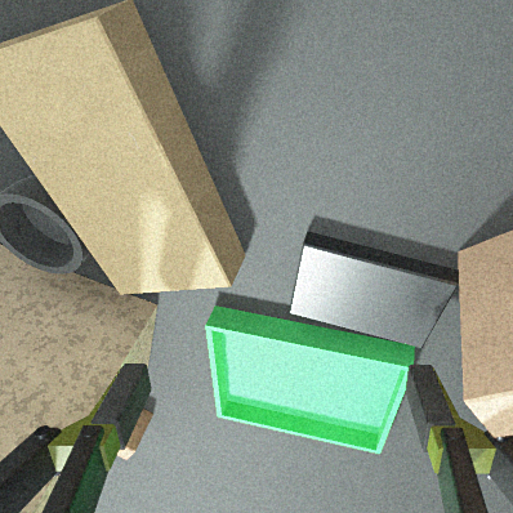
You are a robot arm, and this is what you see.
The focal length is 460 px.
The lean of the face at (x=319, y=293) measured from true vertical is 90°.
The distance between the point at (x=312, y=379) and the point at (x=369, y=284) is 82 millimeters.
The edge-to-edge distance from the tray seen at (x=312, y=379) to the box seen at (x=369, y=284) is 9 millimeters.
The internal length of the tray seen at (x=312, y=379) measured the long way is 90 millimeters.
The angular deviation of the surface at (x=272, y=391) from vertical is 90°.
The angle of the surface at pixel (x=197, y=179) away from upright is 0°.
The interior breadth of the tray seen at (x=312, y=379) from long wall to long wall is 76 millimeters.
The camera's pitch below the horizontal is 47°.
